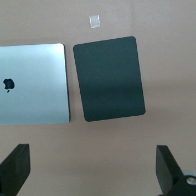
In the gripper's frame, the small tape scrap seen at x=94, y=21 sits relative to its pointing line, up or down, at 14.9 cm up.
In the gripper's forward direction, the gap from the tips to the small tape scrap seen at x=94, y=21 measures 39.5 cm.
